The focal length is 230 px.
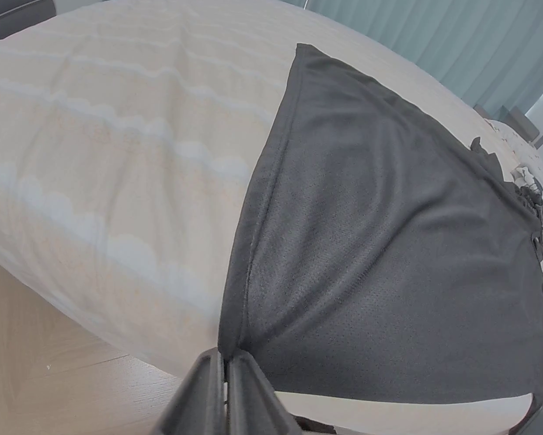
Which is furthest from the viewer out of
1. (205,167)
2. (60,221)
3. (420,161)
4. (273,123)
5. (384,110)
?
(384,110)

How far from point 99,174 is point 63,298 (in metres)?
0.090

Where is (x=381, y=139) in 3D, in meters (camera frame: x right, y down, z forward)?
(0.108, -0.075, 0.211)

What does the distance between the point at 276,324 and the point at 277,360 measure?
19 millimetres

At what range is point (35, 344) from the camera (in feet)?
0.922

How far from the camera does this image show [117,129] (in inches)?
4.93

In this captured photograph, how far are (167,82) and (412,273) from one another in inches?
9.42

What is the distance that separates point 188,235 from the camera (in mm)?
107

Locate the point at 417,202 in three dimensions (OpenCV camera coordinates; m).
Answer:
(0.115, -0.013, 0.168)

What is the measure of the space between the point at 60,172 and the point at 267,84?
0.681 feet

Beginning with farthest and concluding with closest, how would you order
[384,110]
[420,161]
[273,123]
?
1. [384,110]
2. [420,161]
3. [273,123]

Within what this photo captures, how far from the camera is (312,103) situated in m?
0.206

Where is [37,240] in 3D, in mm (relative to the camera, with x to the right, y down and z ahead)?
(-131, 10, 86)

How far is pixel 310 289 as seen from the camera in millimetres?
109

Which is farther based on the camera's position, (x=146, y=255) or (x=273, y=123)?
(x=273, y=123)

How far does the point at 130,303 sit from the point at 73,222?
0.053 meters

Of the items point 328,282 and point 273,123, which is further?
point 273,123

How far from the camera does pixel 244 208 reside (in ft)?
0.403

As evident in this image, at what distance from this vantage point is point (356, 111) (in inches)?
8.97

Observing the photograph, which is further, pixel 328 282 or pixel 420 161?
pixel 420 161

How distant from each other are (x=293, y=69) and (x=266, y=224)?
22.8 centimetres

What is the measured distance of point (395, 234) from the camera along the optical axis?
0.147 metres

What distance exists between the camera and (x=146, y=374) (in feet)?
1.197
